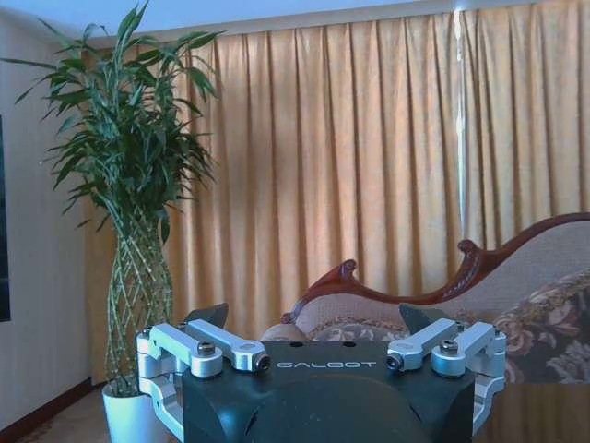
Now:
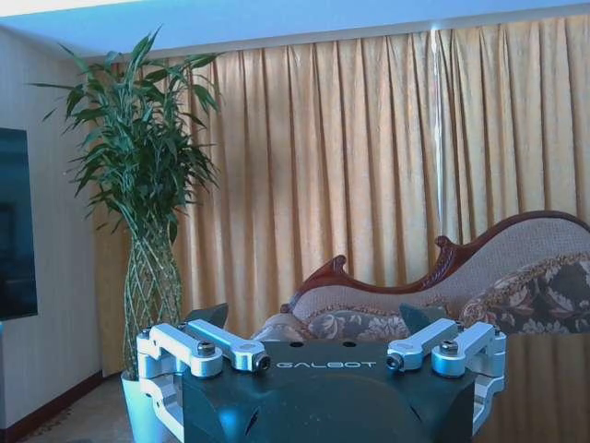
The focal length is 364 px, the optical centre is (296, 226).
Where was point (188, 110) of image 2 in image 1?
[185, 96]
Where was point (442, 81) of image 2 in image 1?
[466, 68]
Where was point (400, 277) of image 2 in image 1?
[416, 285]
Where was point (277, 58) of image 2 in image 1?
[284, 43]
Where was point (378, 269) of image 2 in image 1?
[392, 277]
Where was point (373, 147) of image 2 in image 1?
[388, 140]
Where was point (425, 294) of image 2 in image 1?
[446, 307]
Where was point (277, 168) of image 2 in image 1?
[282, 162]
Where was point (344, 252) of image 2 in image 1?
[354, 256]
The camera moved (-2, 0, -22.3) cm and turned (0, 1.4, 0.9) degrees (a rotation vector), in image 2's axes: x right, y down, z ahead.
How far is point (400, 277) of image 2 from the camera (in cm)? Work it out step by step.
Same point in image 1: (416, 285)
Lens distortion: small
With the camera's turn undone = (416, 285) rotated by (0, -1.4, -0.9) degrees = (407, 283)
Shift in x = 407 − 400 = 7 px, too small to triangulate
Estimated depth ≈ 250.1 cm
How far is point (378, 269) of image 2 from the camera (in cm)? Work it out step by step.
Same point in image 1: (392, 277)
Lens distortion: small
With the camera's turn undone = (392, 277) rotated by (0, -1.4, -0.9) degrees = (383, 275)
Shift in y = 275 − 269 = 6 px, too small to triangulate
Estimated depth ≈ 250.8 cm
